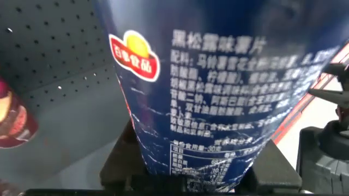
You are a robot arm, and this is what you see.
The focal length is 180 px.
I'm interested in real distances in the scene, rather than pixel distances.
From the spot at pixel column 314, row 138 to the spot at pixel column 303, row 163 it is 3 inches.
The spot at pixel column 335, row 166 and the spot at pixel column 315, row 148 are 2 inches apart.
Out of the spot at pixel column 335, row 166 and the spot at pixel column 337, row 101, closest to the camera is the spot at pixel column 337, row 101.
